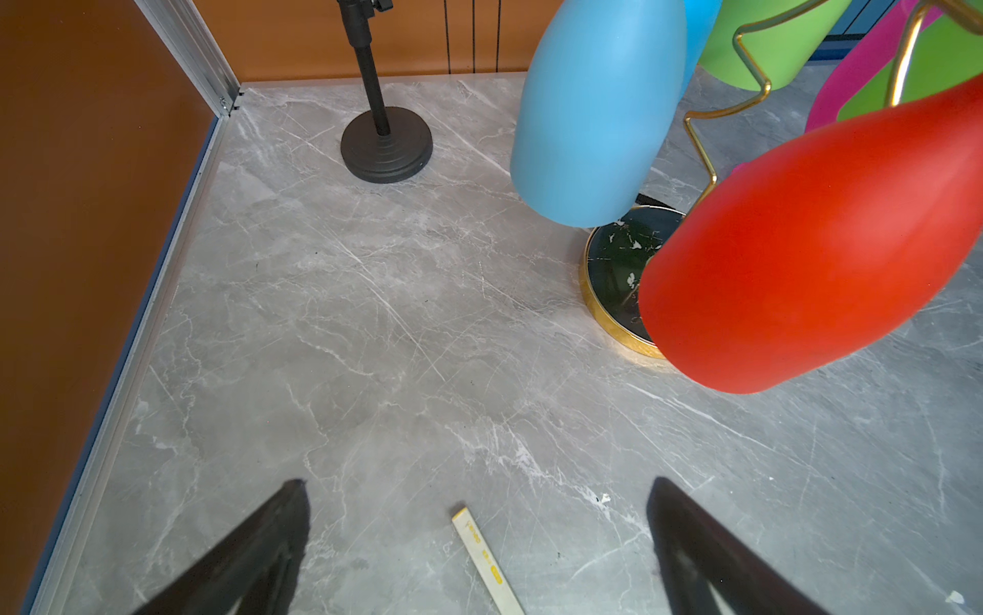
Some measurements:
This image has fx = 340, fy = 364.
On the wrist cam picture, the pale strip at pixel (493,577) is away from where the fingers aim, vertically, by 0.18 metres down.
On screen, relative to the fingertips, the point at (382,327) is higher.
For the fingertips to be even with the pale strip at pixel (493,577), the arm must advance 0.07 metres.
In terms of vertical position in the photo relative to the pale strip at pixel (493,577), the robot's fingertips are further up.
